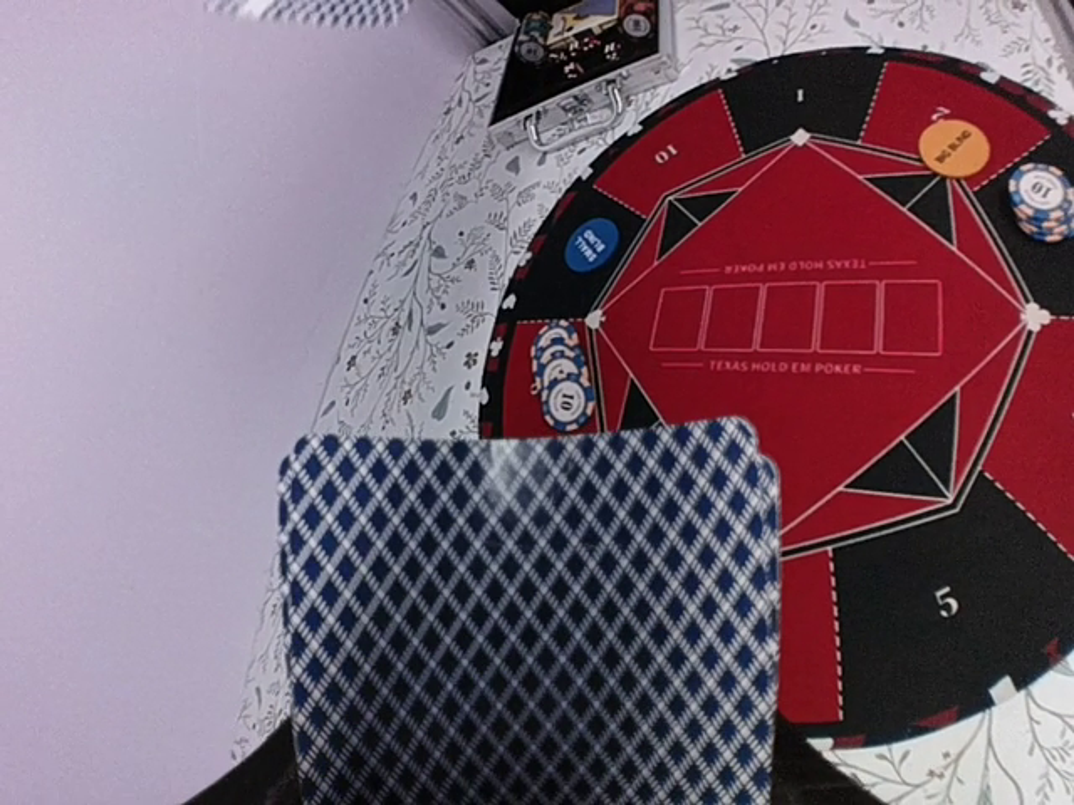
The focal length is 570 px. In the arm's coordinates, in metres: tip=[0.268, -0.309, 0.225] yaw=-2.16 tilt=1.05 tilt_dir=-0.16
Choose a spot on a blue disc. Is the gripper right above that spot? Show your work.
Blue disc: at (591, 247)
Where the gripper would land: (535, 684)
Offset right in the picture ≈ -0.101 m (measured parallel to the ground, though from here the point appears right of the landing spot)
Offset up in the picture ≈ 0.301 m
Picture right, in the arm's axes = (cos(yaw), sin(yaw)) = (cos(-2.16), sin(-2.16)) = (-0.556, -0.831)
Picture up, in the arm's axes = (-sin(yaw), cos(yaw)) = (0.831, -0.556)
Move = offset right × picture right + offset up × picture up = -0.101 × (-0.556, -0.831) + 0.301 × (0.831, -0.556) = (0.306, -0.083) m
Target = tip + move = (0.268, -0.309) + (0.306, -0.083) = (0.574, -0.392) m
Length of the move = √(0.306² + (-0.083)²) = 0.317 m
Lined up (within 0.02 m)? 0.317 ≥ 0.02, so no
